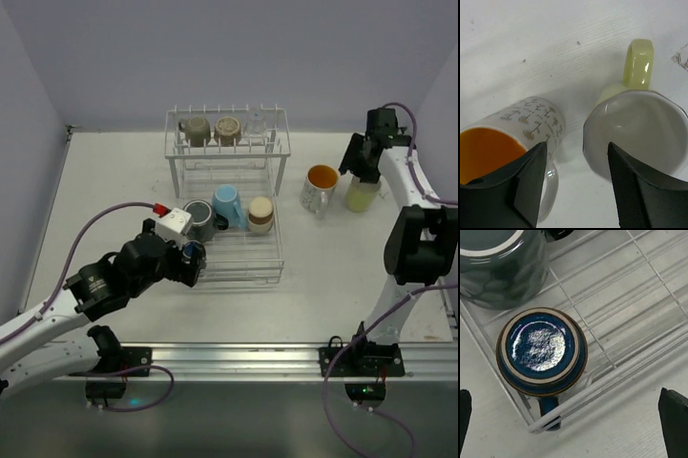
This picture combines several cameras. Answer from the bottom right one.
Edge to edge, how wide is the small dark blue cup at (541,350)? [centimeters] 6.1 centimeters
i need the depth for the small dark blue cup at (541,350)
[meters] 0.213 meters
